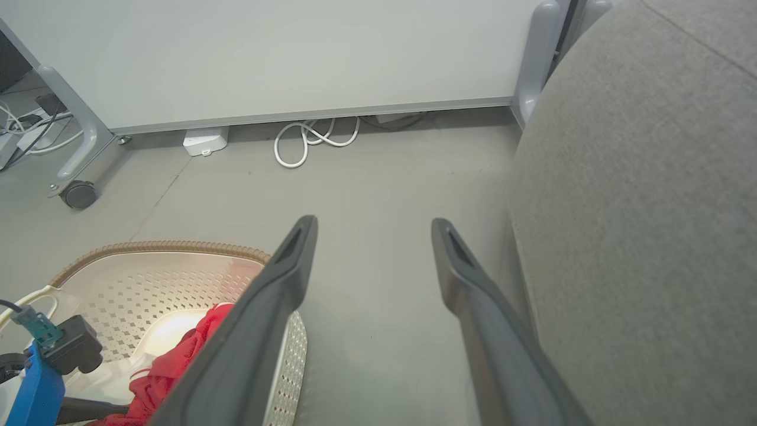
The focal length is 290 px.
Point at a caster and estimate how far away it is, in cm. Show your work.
Position in the image: (77, 193)
Edges: (67, 205), (92, 183)
Size in the image = sqrt((92 - 67)**2 + (205 - 183)**2) = 33 px
Actual size ~ 6.7 cm
Depth = focal length * actual size / size in the image = 290 * 6.7 / 33 = 58.9 cm
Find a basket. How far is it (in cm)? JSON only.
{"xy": [159, 245], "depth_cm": 32.4}
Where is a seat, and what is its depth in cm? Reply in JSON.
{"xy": [639, 207], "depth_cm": 14.1}
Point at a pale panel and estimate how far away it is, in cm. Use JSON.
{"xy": [296, 53], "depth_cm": 51.7}
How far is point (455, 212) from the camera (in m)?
0.503
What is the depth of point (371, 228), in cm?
50.0
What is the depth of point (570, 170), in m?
0.205
